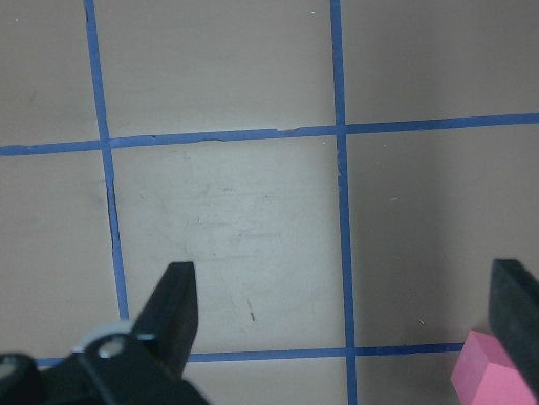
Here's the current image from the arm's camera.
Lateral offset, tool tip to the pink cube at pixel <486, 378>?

Should be 147mm to the right.

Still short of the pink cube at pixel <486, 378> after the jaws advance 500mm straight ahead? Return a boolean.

false

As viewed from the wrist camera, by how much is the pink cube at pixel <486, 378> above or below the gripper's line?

227mm down in the tool frame.

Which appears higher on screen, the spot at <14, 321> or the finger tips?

The finger tips are higher in the photo.

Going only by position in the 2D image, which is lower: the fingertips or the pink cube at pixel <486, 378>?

The pink cube at pixel <486, 378> is lower in the 2D image.

